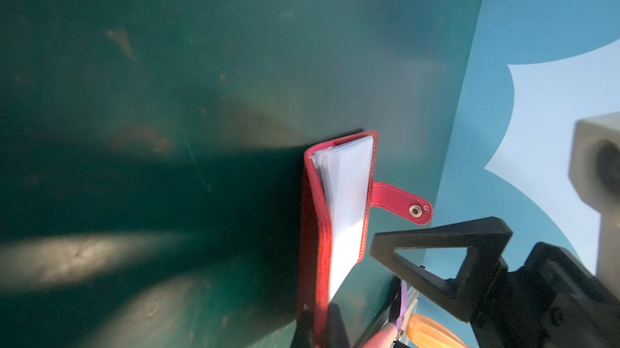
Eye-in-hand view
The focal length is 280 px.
**Question:** nearest to the jaws — the red card holder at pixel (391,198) or the wallet? Answer in JSON.
**Answer:** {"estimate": "wallet"}

